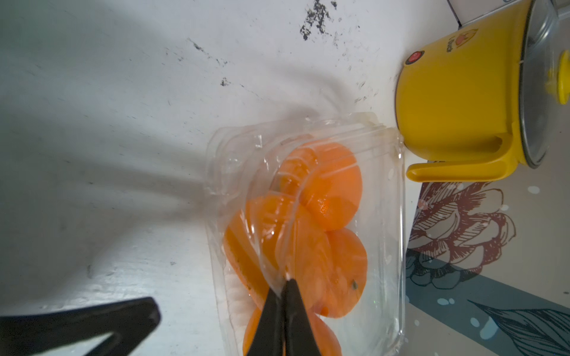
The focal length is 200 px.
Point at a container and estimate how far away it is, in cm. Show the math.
Position in the image: (484, 90)
Endpoints: (470, 22), (499, 179)
Size in pixels = sqrt((499 - 470)^2 + (179 - 22)^2) = 160 px
True size ≈ 16.9 cm
Distance = focal length * true size / size in pixels = 200 * 16.9 / 160 = 21.1 cm
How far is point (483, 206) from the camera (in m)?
0.317
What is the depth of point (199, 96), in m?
0.153
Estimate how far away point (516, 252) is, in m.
0.273
